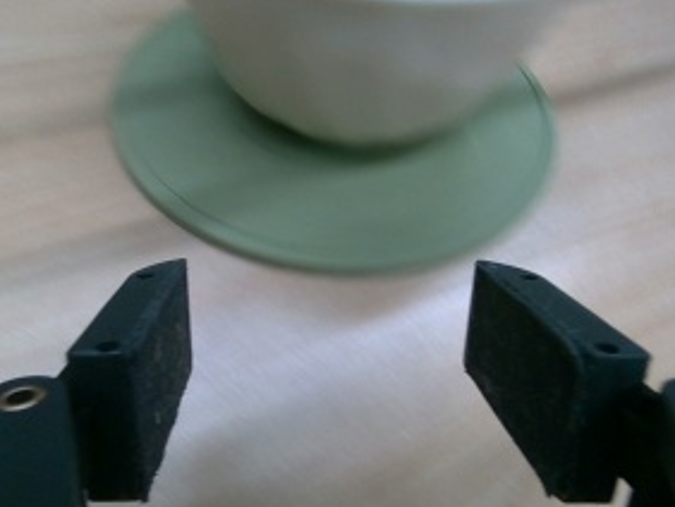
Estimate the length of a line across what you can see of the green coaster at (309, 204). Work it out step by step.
Real span ≈ 14.2 cm
Edge pixels: (114, 120), (537, 189)
Apparent span = sqrt((537 - 114)^2 + (189 - 120)^2) = 429 px
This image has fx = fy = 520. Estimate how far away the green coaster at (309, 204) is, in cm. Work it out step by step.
Distance from the camera = focal length * real span / apparent span = 520 * 14.2 / 429 = 17.2 cm
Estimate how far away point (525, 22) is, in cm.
12.0
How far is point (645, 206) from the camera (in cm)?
17.0
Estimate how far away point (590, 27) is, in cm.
23.1
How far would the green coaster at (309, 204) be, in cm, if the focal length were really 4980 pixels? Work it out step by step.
Distance from the camera = focal length * real span / apparent span = 4980 * 14.2 / 429 = 164.8 cm
